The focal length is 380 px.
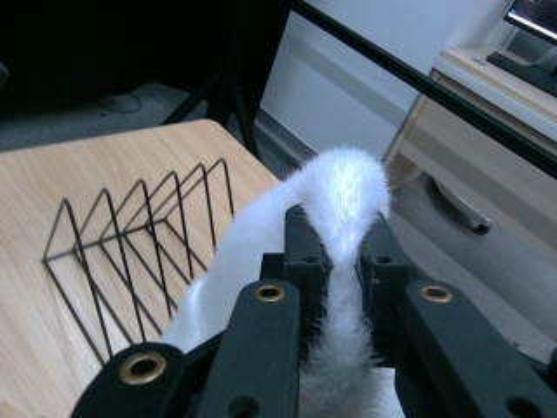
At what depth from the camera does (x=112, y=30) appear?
1.548 m

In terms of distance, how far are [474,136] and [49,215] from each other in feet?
4.241

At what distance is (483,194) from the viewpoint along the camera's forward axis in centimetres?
133.9

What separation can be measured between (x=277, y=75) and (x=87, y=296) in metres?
1.581

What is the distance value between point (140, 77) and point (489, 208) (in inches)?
62.99

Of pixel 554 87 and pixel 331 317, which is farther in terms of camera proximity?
pixel 554 87

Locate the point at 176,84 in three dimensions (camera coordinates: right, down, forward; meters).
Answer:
(-0.497, -0.612, 1.884)

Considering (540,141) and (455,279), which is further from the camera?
(455,279)

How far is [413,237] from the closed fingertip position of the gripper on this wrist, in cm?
164.6

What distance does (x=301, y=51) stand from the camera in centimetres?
167.8

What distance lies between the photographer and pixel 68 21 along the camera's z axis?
1.428 m

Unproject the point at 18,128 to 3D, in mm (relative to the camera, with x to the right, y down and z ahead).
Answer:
(-1027, -321, 1543)

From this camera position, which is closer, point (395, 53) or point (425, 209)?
point (395, 53)

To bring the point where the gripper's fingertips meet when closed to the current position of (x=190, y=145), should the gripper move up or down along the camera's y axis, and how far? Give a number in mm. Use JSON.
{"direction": "up", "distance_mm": 122}

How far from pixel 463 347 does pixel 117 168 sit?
0.623m

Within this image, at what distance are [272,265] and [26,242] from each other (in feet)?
1.586

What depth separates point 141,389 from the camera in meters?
0.052

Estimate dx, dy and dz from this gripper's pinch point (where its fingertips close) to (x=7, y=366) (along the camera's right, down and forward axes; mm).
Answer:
(-269, 142, 256)

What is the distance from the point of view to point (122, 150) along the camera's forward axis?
2.094 ft

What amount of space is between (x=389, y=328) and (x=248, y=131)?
5.282 ft

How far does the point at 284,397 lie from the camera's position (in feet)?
0.156

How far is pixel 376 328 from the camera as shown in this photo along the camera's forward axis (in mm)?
82

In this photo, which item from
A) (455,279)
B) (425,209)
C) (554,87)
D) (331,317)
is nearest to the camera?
(331,317)

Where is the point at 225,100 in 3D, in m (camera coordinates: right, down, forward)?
(-0.233, -0.484, 1.696)

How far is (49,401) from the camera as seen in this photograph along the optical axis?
0.356 metres

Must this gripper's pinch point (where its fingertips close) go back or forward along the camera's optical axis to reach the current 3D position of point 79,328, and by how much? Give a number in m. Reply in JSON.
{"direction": "forward", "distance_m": 0.299}

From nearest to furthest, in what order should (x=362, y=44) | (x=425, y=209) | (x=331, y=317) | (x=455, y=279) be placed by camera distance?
(x=331, y=317)
(x=362, y=44)
(x=455, y=279)
(x=425, y=209)
